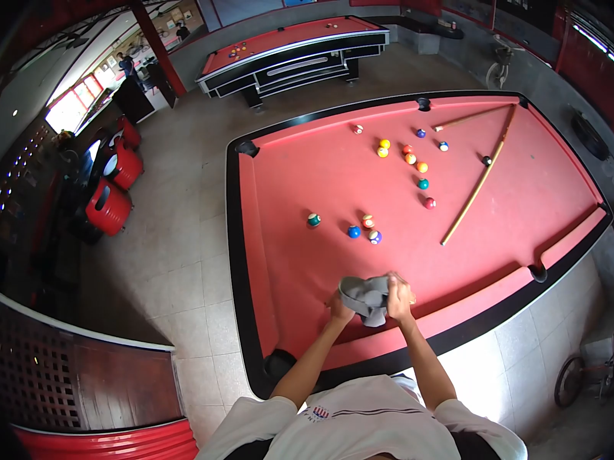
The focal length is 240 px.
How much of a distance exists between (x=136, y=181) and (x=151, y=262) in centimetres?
136.0

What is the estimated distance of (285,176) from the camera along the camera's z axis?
990 mm

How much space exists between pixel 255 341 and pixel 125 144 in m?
3.429

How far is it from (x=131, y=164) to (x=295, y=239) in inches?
117.79

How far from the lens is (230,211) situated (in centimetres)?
93.3

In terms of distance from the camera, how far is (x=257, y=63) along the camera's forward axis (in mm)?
1924

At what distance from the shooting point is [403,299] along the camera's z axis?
0.490 m

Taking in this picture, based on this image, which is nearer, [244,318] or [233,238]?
[244,318]

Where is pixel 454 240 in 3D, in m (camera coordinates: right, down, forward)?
(0.525, 0.037, 0.723)

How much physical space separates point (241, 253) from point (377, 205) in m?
0.526

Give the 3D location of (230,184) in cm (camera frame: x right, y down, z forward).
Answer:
(-34.0, -20.1, 100.1)

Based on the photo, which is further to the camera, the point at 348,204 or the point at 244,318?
the point at 348,204

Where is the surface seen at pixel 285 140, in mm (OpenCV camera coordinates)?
(-103, -431, 1076)

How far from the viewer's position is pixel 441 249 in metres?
0.724

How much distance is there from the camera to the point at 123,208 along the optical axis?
2166 millimetres

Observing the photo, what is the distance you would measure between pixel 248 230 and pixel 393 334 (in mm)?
621

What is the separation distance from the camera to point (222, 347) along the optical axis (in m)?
1.423

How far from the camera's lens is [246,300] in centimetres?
74.5

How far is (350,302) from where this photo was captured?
51.3 centimetres

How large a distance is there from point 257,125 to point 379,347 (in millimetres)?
2574
